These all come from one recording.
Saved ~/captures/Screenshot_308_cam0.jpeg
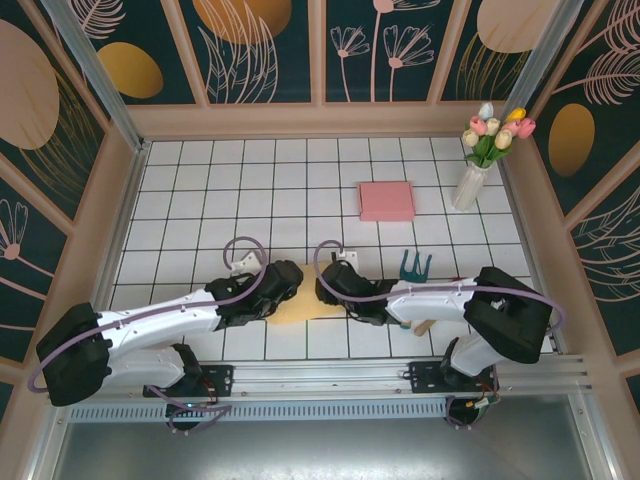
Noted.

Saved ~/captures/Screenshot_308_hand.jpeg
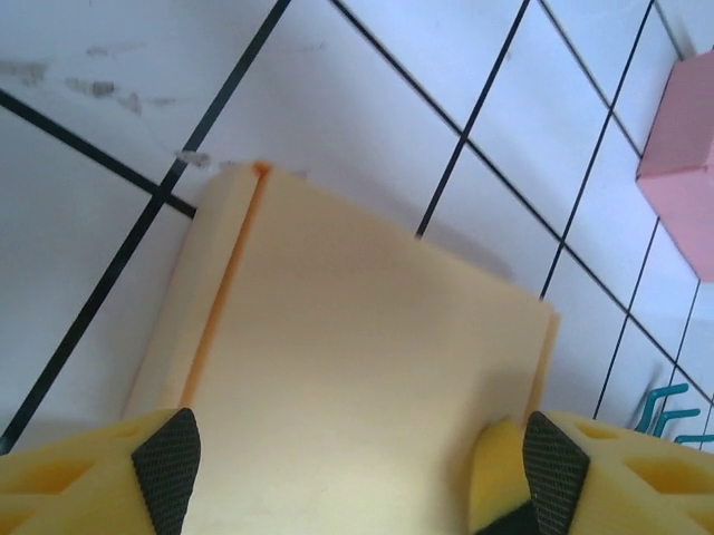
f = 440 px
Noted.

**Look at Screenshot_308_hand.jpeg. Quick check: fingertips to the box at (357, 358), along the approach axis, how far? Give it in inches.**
1.9 in.

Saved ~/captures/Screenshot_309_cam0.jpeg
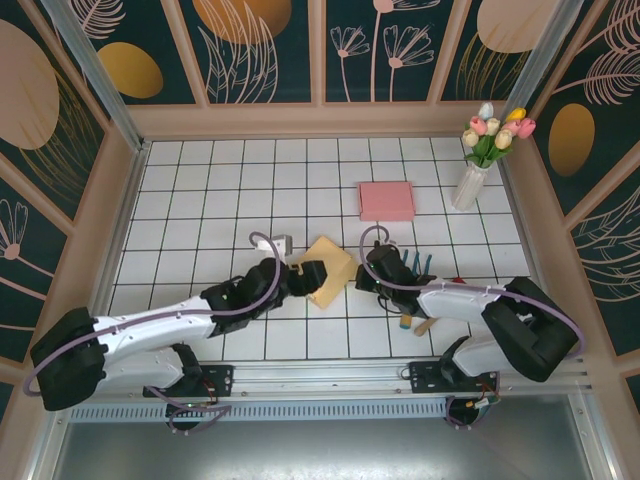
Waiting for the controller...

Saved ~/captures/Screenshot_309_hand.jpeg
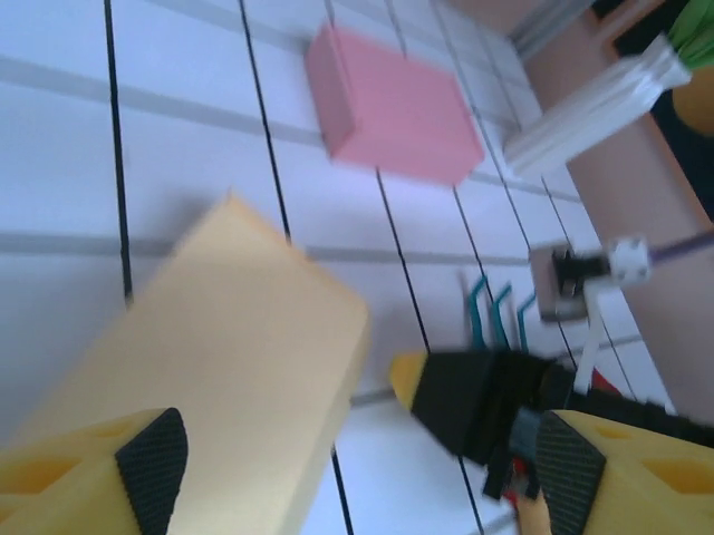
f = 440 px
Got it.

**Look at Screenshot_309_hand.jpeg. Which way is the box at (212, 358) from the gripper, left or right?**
Left.

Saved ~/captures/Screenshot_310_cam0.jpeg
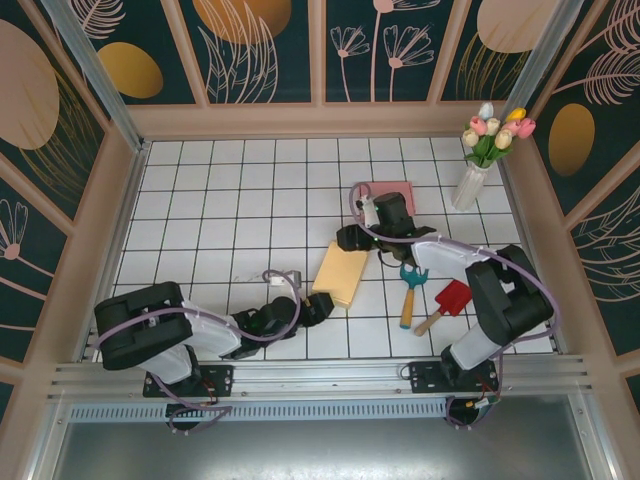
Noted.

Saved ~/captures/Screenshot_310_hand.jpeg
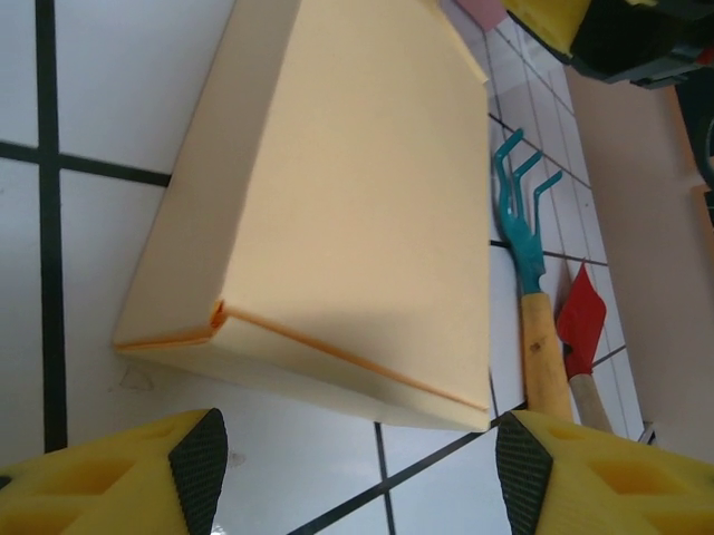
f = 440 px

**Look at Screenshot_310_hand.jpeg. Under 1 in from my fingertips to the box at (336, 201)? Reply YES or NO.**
NO.

